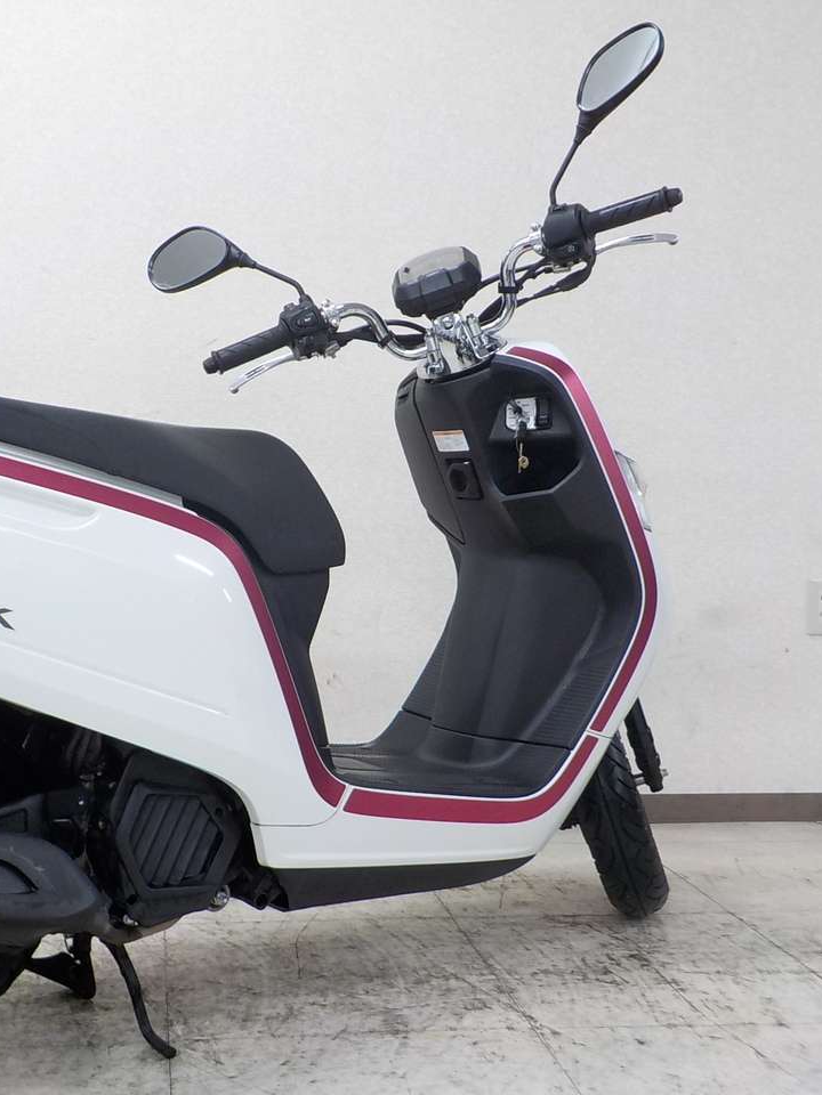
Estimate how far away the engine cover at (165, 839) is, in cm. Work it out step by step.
Edge pixels: (148, 752), (148, 928)
Physical size ≈ 21.7 cm
Size in pixels = 928 − 752 = 176 px
Focal length ≈ 1270 px
Depth = focal length × physical size ÷ size in pixels = 1270 × 21.7 ÷ 176 = 156.6 cm
